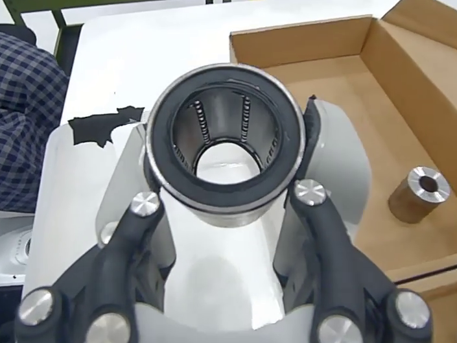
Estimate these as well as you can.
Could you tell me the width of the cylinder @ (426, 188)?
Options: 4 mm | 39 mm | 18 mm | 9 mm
39 mm
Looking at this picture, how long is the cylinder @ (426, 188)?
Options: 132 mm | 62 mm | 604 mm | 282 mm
62 mm
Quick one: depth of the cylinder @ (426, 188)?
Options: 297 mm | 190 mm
297 mm
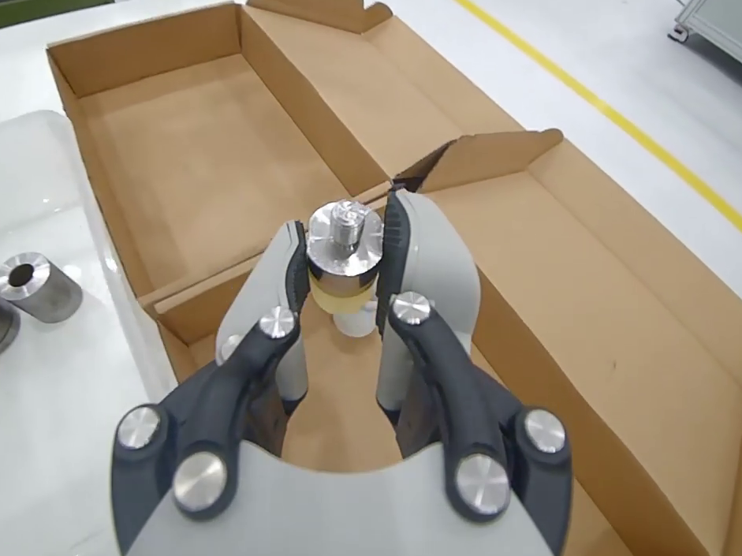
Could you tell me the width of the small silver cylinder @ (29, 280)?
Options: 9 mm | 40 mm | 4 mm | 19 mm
40 mm
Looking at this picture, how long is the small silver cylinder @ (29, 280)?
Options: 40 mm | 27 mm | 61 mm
61 mm
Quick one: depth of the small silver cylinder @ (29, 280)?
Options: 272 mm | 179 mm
272 mm
